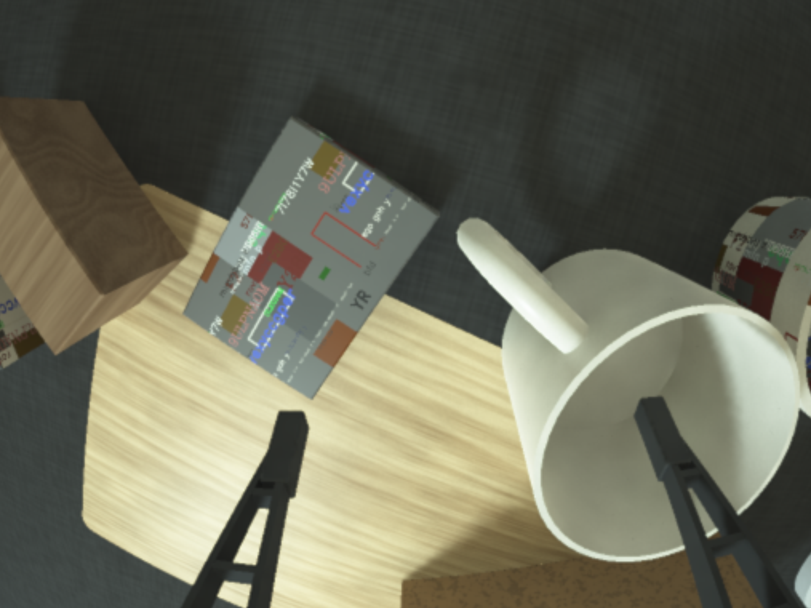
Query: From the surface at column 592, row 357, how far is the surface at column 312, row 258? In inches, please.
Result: Roughly 4 in
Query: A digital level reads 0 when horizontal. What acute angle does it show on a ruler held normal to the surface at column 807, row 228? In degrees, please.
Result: Roughly 1 degree
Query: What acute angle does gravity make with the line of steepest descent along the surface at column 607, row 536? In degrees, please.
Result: Roughly 1 degree
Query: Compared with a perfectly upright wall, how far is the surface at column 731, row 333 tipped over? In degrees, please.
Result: Roughly 1 degree
